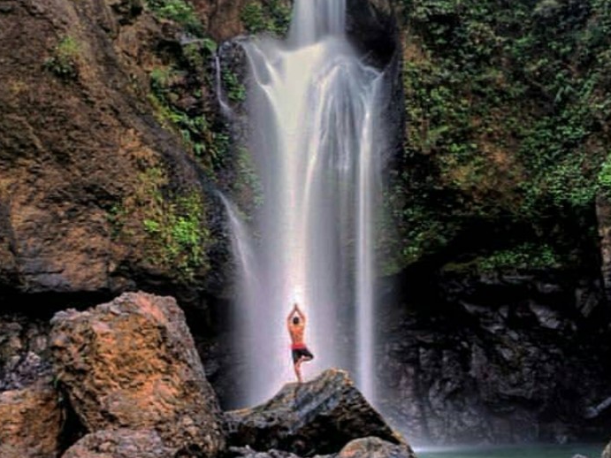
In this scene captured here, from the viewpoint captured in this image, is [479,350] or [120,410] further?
[479,350]

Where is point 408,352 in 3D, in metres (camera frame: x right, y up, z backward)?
(2.35, -2.81, -19.90)

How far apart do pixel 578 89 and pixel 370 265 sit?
19.4ft

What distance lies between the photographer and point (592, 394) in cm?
1903

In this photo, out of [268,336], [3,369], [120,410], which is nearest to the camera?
[120,410]

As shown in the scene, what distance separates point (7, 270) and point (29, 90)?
351 centimetres

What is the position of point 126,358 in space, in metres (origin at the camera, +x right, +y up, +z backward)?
(-2.37, -1.72, -11.44)

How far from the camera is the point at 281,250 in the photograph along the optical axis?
19084 millimetres

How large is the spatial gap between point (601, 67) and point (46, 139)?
11621mm

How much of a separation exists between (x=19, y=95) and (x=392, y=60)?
9122mm

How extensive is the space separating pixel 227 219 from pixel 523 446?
306 inches

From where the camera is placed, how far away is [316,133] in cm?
2016

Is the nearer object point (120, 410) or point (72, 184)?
point (120, 410)

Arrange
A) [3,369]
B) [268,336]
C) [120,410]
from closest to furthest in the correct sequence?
[120,410], [3,369], [268,336]

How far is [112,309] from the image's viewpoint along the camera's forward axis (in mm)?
11802

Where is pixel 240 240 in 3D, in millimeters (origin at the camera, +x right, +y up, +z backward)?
(-1365, -234, -18315)

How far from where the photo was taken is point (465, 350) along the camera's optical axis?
1964 cm

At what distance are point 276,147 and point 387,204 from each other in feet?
9.66

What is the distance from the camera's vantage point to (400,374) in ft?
65.1

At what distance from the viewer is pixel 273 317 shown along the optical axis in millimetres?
18511

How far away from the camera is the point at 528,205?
723 inches

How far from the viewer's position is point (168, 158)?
57.2 ft
